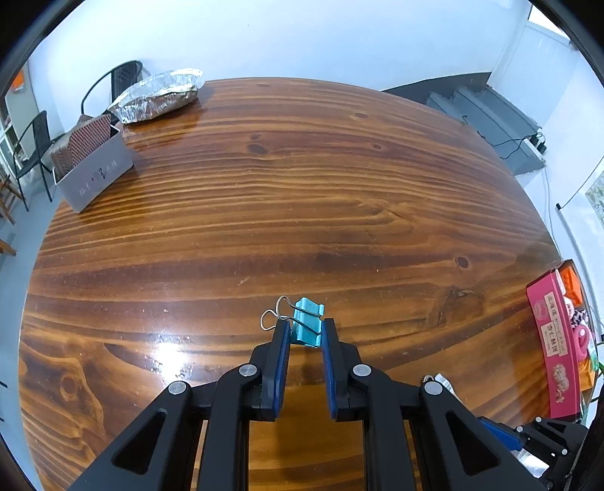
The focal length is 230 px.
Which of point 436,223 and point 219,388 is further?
point 436,223

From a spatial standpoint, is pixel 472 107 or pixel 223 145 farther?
pixel 472 107

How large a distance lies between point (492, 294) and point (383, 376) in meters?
0.230

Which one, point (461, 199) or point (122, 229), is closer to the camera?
point (122, 229)

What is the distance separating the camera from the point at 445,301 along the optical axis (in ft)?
0.633

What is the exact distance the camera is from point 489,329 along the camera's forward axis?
7.25 inches

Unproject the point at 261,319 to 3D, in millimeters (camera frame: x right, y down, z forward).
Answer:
(-32, 39, 165)

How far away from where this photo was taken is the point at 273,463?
115 mm

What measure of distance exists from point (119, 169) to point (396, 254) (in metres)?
0.348

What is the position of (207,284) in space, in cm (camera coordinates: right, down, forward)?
(-7.7, 1.5, 17.2)

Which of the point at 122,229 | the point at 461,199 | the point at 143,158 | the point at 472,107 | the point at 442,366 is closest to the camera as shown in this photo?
the point at 442,366

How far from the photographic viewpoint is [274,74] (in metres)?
1.212

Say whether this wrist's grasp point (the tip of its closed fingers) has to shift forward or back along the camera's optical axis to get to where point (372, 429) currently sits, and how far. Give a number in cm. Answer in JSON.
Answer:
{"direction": "back", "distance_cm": 7.8}

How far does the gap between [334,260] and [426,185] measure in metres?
0.193

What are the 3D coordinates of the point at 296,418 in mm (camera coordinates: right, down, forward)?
(-6, 104, 134)

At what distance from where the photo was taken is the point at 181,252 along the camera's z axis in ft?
0.595

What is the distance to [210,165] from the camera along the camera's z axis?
0.237 m

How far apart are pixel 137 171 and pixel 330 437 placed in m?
0.349

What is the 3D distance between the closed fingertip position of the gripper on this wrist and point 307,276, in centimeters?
6.2

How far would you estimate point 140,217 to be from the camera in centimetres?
19.2

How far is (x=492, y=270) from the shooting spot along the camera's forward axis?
0.223m

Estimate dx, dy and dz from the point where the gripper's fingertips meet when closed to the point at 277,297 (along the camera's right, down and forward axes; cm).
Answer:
(-2.1, -1.0, 4.4)

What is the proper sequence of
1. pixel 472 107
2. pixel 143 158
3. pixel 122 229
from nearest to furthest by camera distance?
1. pixel 122 229
2. pixel 143 158
3. pixel 472 107

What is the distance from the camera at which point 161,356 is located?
0.456 feet

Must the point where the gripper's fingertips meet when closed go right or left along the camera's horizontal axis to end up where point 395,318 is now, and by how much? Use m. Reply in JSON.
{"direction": "right", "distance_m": 0.074}

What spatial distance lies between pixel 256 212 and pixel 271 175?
0.057 m

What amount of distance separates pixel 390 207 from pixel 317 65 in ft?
5.317
